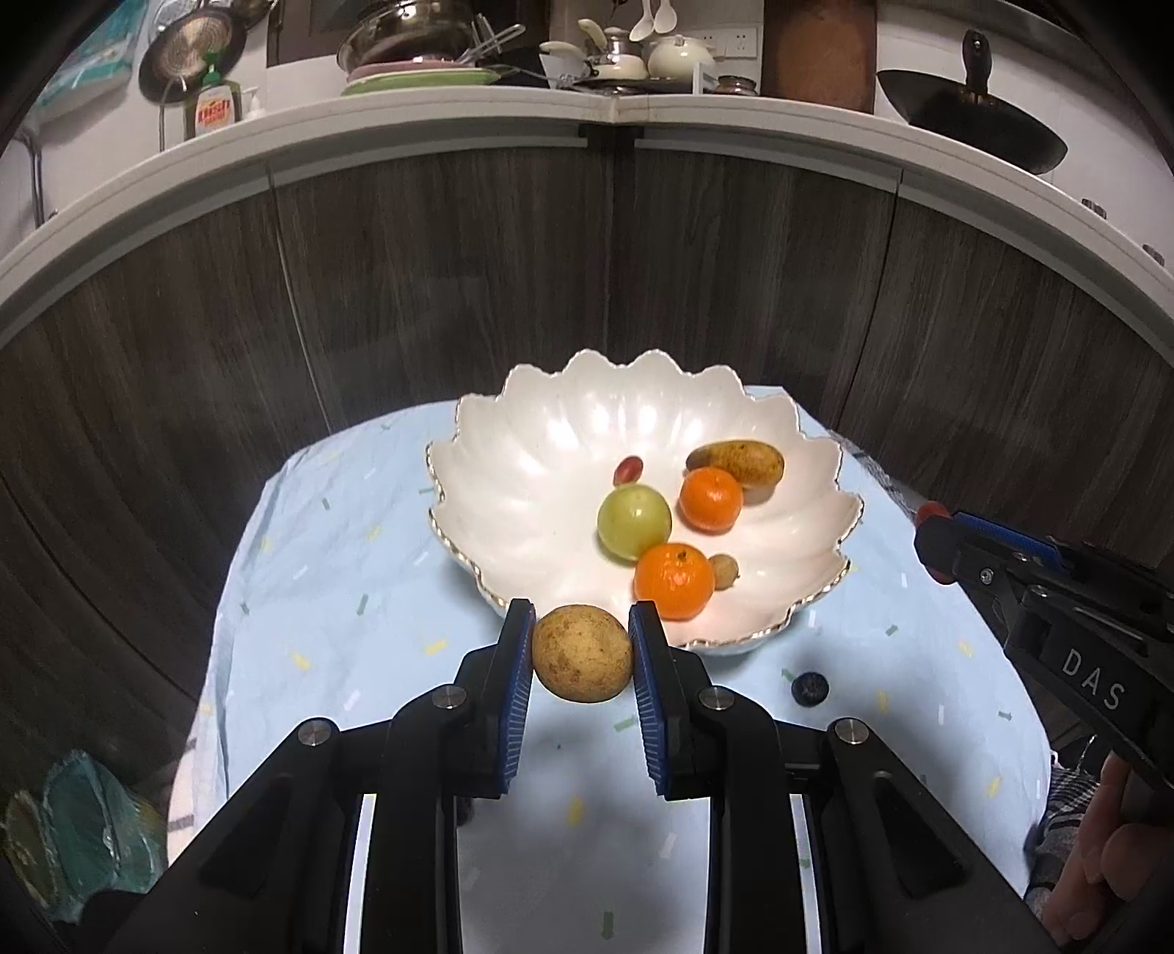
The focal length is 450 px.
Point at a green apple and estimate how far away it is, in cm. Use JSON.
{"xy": [634, 523], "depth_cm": 27.4}
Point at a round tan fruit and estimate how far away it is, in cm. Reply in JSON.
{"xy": [582, 652], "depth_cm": 10.1}
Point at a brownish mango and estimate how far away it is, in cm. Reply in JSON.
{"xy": [736, 461], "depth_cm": 31.2}
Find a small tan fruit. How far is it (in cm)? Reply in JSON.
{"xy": [723, 571], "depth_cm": 27.0}
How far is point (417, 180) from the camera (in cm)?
36.7
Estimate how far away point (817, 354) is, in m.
0.454
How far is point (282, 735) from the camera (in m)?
0.195
